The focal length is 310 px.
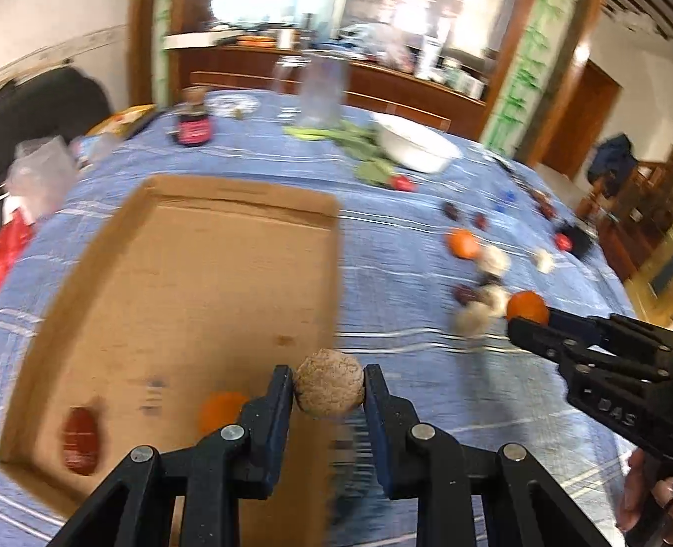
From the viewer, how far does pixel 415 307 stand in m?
0.26

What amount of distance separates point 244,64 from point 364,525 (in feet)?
3.96

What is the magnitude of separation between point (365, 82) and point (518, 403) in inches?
38.73

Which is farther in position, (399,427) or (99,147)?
(99,147)

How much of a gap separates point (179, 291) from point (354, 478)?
188mm

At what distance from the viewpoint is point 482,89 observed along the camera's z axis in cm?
83.0

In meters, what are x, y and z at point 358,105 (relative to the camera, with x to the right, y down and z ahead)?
(0.076, -0.569, 0.919)

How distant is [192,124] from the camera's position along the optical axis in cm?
36.6

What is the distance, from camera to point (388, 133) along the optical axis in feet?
1.37

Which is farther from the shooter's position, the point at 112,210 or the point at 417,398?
the point at 112,210

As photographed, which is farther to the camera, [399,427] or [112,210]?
[112,210]

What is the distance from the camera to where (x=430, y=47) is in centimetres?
75.9

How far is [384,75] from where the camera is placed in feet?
2.74

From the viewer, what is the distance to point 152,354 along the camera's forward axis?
7.06 inches

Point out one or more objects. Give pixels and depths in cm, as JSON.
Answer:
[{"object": "beige ball", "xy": [328, 388], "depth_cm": 10.7}, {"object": "cardboard box", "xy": [210, 276], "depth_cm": 23.7}]

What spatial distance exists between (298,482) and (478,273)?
0.912 ft

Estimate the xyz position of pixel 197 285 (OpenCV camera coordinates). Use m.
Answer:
(-0.112, 0.009, 0.228)

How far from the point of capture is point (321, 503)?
0.394 feet
